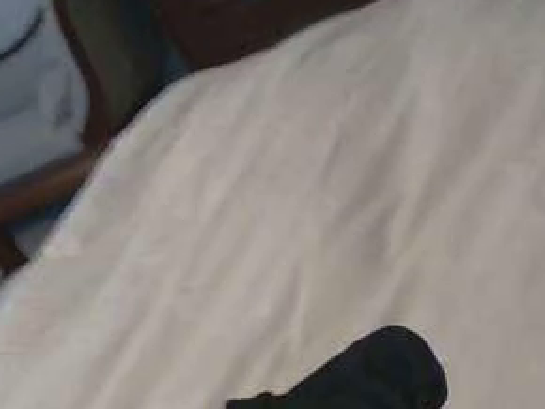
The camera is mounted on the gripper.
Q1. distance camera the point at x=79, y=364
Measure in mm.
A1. Approx. 756 mm

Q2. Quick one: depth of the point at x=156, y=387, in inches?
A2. Approx. 26 in

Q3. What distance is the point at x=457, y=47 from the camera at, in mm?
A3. Approx. 947 mm

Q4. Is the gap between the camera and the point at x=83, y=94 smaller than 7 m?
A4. Yes

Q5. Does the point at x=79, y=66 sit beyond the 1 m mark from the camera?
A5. Yes

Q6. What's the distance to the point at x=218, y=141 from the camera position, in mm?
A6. Approx. 1111 mm

